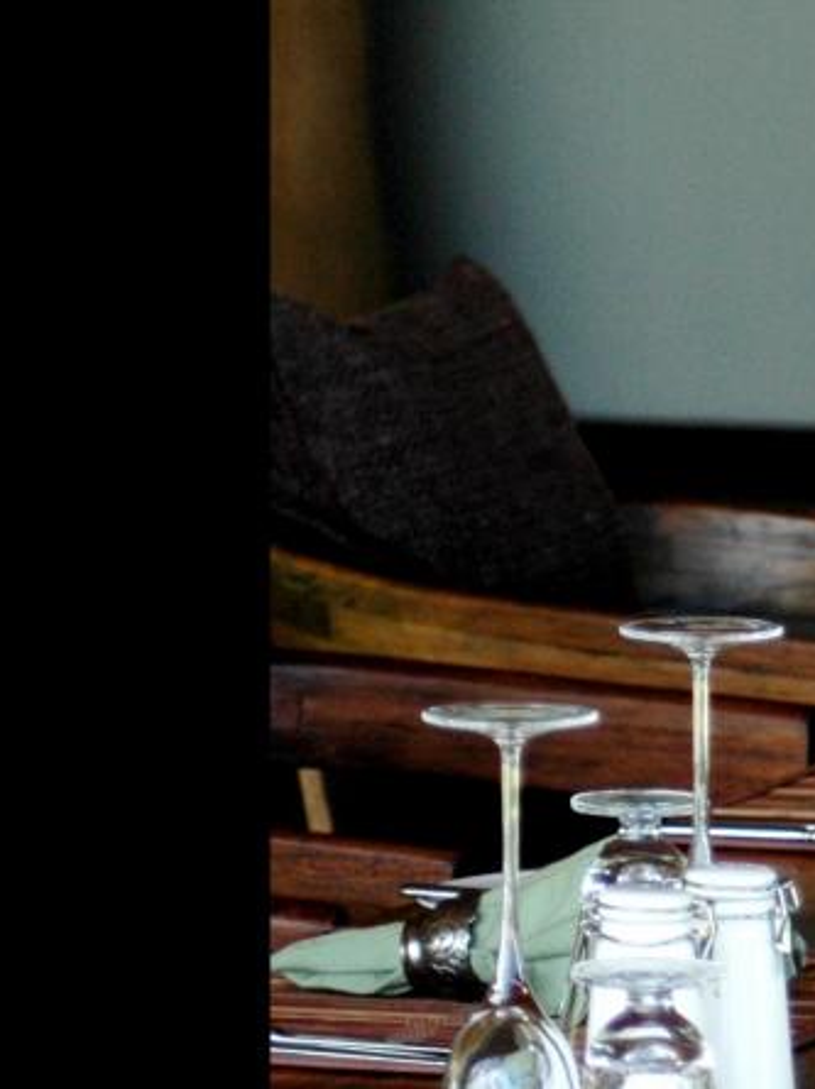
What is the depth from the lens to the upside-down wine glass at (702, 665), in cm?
371.4
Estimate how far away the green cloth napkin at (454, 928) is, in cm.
381.0
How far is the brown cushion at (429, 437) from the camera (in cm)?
549.7
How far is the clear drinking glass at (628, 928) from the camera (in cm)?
358.7
